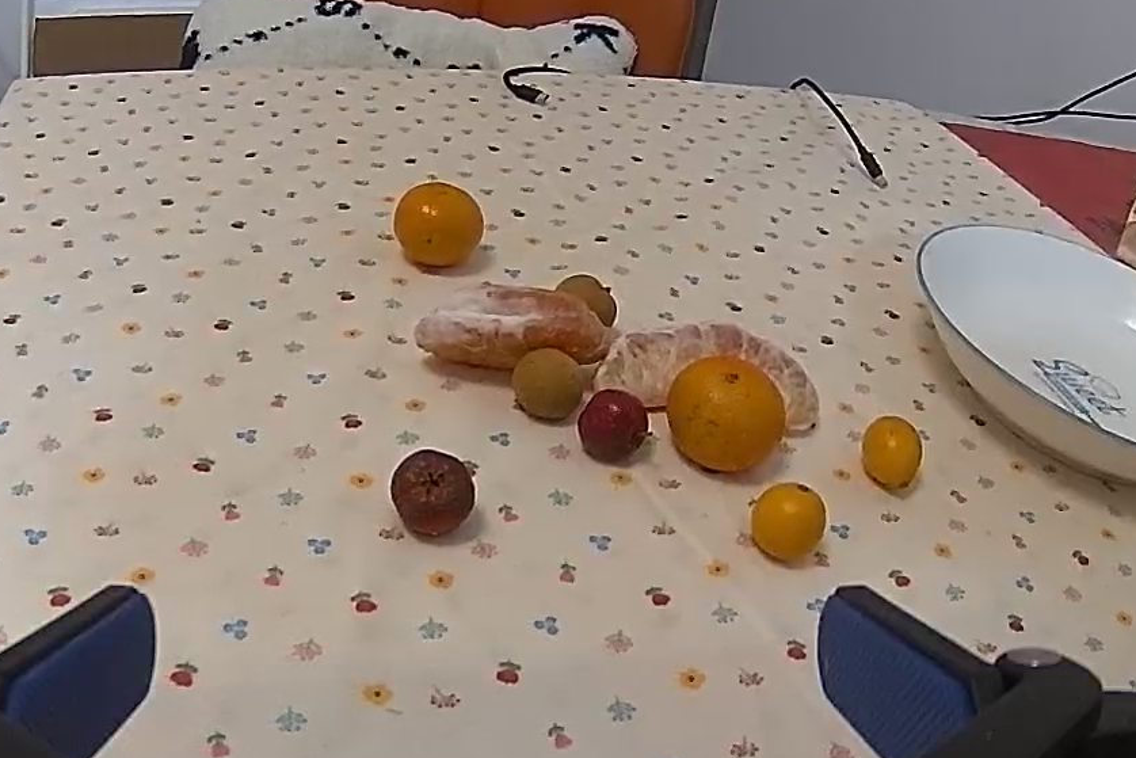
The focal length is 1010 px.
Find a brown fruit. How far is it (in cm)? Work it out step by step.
Position in the image: (431, 487)
Edges: (432, 449), (432, 537)
Span in the image = 537 - 449 = 88 px
Physical span: about 2.7 cm
Distance from the camera = focal length * physical span / span in the image = 1010 * 2.7 / 88 = 31.0 cm
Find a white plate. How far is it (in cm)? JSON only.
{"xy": [1094, 364], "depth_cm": 44.9}
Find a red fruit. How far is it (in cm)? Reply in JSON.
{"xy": [612, 425], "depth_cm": 34.4}
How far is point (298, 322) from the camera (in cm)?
40.1
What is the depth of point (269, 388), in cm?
36.3
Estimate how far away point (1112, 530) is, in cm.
34.9
